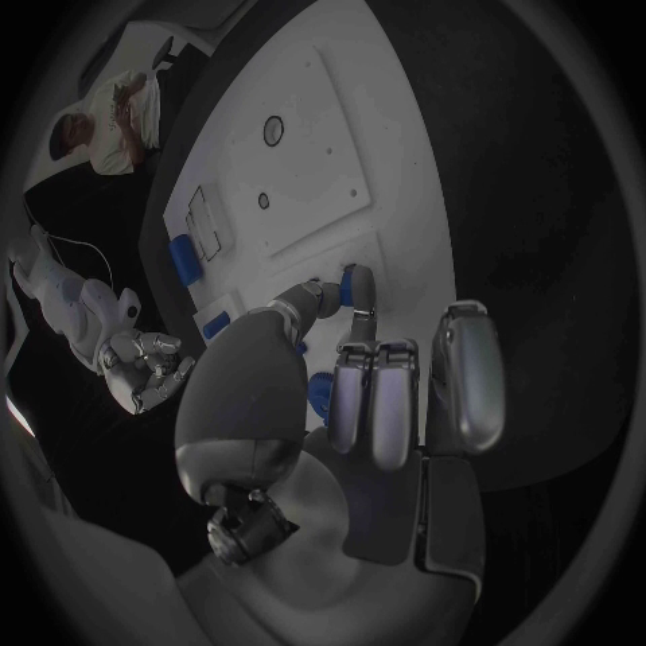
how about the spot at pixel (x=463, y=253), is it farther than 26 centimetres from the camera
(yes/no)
no
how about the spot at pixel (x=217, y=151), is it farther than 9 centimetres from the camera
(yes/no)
yes
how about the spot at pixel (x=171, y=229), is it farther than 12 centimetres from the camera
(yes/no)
yes
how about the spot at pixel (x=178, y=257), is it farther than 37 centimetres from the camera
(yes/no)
no
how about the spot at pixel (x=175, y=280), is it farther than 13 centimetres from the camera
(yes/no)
yes
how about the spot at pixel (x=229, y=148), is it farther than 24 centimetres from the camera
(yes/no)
no
